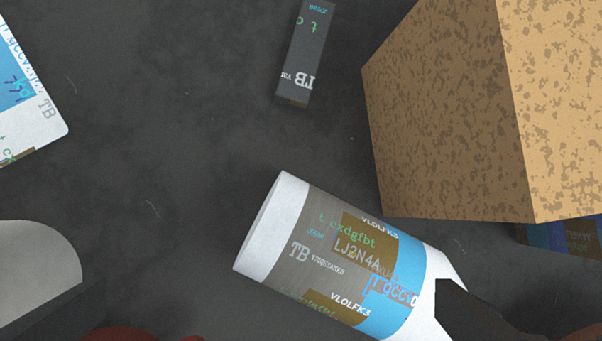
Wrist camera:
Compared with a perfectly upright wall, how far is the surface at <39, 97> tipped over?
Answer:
about 90°
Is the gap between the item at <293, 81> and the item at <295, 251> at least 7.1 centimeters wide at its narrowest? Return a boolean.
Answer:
false
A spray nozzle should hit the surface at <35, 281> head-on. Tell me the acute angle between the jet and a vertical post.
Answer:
about 90°
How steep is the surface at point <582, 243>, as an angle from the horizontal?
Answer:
about 79°
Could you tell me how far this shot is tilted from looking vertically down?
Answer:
about 10°
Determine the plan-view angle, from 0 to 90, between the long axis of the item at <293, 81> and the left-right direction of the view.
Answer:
about 74°
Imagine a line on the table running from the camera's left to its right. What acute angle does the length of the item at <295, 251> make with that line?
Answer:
about 26°
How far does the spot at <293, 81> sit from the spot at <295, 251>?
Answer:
about 9.7 centimeters
